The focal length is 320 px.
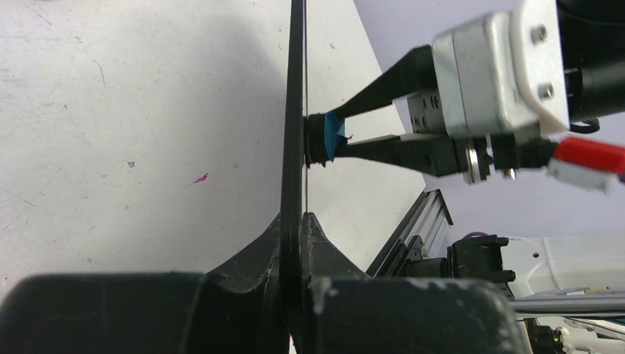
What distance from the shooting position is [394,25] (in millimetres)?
661

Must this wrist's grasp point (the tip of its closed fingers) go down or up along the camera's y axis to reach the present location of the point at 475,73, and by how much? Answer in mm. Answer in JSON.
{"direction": "up", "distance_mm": 55}

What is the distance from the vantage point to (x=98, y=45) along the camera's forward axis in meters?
0.229

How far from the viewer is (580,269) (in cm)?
35.9

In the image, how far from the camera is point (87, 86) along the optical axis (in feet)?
0.709

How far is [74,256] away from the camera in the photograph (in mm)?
187

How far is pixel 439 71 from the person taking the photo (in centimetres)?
12.4

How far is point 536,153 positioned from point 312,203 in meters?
0.266

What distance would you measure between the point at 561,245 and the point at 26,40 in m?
0.539

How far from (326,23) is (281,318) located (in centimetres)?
53.4

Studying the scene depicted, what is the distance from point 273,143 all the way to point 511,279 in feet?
1.072

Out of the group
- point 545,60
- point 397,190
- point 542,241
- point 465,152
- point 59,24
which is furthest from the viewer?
point 397,190

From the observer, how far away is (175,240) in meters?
0.236

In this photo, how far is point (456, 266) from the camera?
1.419ft

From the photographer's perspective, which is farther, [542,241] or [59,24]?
[542,241]

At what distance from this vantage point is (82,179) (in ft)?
0.656

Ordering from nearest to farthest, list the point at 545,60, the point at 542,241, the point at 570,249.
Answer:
1. the point at 545,60
2. the point at 570,249
3. the point at 542,241

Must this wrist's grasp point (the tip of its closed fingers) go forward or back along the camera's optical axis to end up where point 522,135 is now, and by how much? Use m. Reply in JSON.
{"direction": "back", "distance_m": 0.028}

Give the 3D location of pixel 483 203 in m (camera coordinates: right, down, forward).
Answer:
(0.381, 0.050, 0.700)

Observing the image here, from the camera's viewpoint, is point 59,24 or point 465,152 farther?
point 59,24

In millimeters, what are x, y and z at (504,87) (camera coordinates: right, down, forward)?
(66, -32, 108)

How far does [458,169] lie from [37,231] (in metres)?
0.237

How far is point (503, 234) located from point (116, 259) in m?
0.740

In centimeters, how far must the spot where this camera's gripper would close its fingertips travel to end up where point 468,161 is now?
9.9

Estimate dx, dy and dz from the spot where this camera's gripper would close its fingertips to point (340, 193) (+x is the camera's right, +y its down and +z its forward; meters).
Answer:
(0.044, 0.000, 0.276)

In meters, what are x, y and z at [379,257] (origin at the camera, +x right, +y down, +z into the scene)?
(0.101, 0.111, 0.467)
